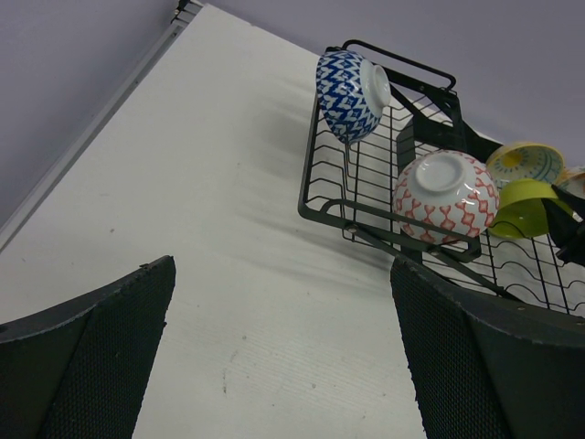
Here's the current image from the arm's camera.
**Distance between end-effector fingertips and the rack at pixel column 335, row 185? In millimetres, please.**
About 391 millimetres

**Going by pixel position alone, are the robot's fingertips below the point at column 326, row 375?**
No

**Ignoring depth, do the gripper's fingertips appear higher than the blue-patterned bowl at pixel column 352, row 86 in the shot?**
No

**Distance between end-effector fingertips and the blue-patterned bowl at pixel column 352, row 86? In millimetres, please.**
About 305 millimetres

